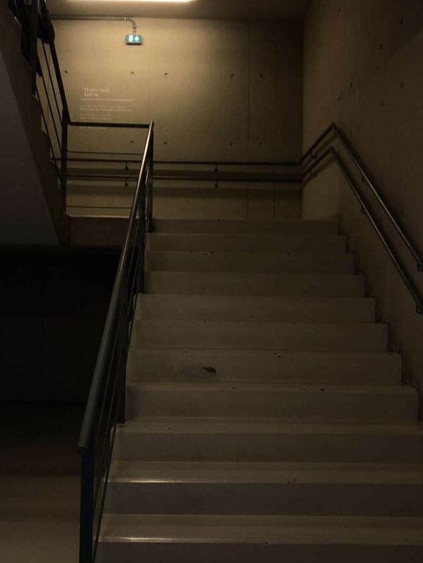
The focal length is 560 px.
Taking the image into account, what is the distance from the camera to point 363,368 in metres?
3.21

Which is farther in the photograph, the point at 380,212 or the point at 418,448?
the point at 380,212

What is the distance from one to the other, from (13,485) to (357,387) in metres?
2.18

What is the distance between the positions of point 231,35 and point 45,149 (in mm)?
3355

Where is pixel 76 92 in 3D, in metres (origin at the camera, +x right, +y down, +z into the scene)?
(-1.51, -2.12, 6.12)

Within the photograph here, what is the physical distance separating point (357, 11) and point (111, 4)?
2.87 meters

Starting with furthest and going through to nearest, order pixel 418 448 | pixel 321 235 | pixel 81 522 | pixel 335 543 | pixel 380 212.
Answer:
1. pixel 321 235
2. pixel 380 212
3. pixel 418 448
4. pixel 335 543
5. pixel 81 522

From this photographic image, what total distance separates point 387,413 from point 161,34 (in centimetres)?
497

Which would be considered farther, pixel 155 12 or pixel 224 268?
pixel 155 12

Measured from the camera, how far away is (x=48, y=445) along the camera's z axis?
174 inches

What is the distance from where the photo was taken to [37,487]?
345cm

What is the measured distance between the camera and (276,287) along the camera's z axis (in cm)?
378

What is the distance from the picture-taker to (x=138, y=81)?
6.17 metres

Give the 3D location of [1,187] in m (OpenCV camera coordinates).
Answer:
(-1.42, -0.64, 3.72)

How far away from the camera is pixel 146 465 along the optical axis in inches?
105

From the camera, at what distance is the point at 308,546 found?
2.32 m

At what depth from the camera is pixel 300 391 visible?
9.83 feet

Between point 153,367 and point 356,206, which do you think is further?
point 356,206

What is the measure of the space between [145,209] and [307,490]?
2.07m

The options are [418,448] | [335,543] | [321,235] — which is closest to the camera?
[335,543]

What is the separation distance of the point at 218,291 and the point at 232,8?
12.3 ft

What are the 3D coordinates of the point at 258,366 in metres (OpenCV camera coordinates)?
(0.27, 0.49, 3.21)

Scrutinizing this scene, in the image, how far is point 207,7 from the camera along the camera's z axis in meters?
5.93
